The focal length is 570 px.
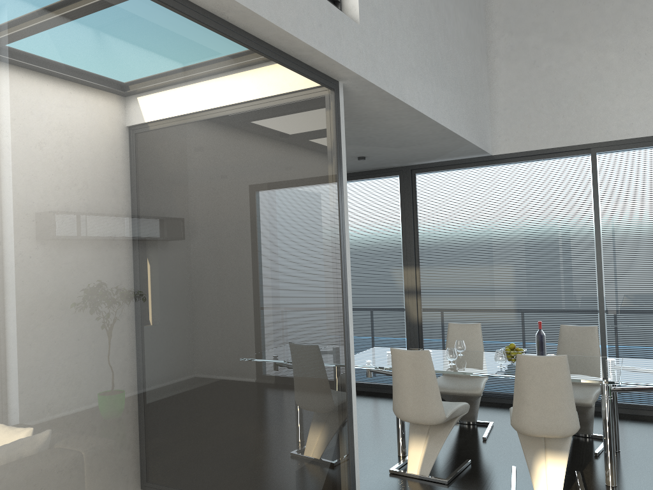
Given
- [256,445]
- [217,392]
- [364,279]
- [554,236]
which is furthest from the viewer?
[364,279]

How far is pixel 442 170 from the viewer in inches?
256

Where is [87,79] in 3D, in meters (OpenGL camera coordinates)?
(-0.77, 0.53, -1.81)

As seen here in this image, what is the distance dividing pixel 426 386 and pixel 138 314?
8.81ft

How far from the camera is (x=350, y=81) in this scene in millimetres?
3365

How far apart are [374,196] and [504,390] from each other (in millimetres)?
2665

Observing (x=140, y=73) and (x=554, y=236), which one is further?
(x=554, y=236)

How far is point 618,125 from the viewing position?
560 centimetres

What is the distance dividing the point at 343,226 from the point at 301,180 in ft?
1.62

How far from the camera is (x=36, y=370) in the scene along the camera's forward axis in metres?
1.62

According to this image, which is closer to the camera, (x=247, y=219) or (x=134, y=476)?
(x=134, y=476)

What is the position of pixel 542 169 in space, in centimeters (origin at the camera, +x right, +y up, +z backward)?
(228, 80, -597)

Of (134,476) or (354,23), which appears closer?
(134,476)

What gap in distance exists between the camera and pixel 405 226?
6690mm

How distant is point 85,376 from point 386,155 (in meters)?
4.63

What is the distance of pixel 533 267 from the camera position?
19.7 ft

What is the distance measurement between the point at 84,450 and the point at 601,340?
528 centimetres

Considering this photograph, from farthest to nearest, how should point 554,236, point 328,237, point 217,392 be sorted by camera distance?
point 554,236 > point 328,237 > point 217,392

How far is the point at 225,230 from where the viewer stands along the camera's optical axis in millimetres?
2382

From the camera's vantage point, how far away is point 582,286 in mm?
5759

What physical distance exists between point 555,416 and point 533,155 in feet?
10.4

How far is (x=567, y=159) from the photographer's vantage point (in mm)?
5820

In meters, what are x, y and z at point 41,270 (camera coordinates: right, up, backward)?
(-0.83, -0.07, -1.64)
